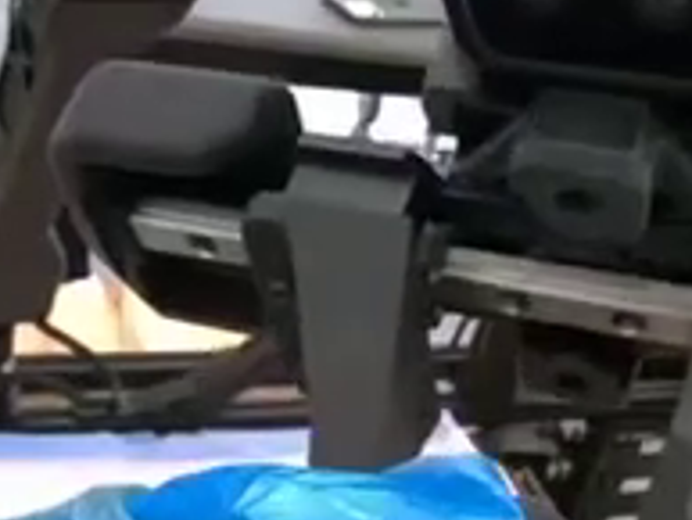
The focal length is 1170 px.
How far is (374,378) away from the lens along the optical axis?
18.5cm

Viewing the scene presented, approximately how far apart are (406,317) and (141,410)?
1.964ft

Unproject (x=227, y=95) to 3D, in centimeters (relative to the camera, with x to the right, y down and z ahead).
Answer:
(-2.0, -2.8, 20.5)

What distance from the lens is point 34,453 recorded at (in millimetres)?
715

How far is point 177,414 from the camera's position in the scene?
0.77 metres

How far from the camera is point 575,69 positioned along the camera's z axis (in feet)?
0.62

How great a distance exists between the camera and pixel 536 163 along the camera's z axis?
188 millimetres

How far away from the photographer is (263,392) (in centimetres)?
81.4

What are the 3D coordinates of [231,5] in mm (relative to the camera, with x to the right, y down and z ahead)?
(-102, -228, 1073)

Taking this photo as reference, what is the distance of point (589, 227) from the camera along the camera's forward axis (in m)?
0.19

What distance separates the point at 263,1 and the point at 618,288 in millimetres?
940

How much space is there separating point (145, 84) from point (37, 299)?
49.0cm

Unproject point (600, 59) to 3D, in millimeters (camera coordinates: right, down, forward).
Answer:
(40, -31, 184)

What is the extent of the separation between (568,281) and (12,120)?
0.43m

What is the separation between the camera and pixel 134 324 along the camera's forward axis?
0.87m

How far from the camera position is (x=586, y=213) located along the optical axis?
19.2 cm
